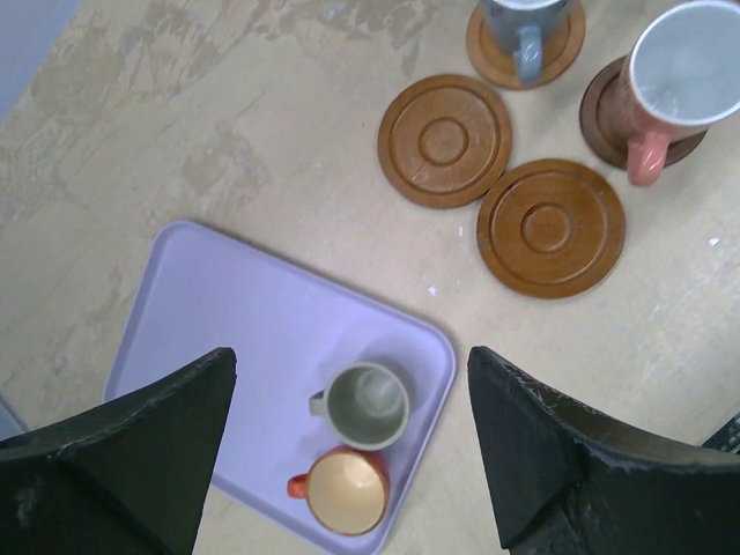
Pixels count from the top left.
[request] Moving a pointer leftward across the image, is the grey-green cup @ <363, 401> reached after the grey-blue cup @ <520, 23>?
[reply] yes
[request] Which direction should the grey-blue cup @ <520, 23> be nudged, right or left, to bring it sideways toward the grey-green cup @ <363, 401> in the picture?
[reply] left
